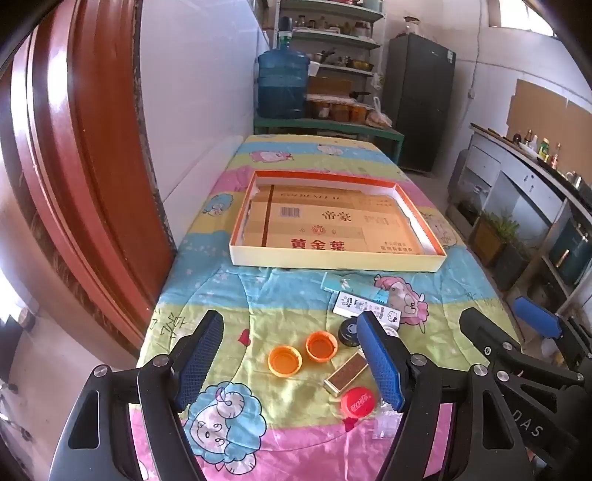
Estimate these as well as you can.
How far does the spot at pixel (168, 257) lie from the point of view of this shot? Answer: roughly 27.7 cm
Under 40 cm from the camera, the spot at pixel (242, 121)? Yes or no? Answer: no
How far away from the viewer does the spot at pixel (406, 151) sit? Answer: roughly 191.7 cm
